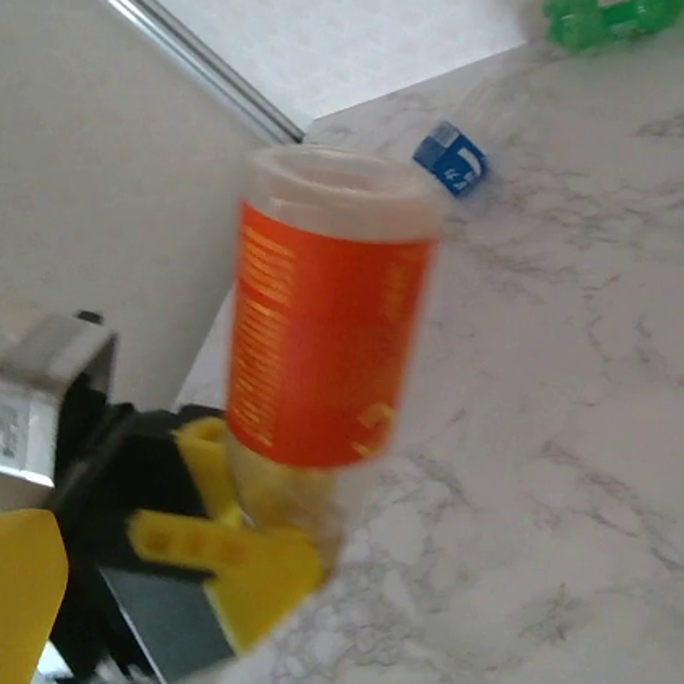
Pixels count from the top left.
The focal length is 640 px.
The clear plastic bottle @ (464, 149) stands 62 millimetres high.
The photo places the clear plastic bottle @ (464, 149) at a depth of 590 millimetres.
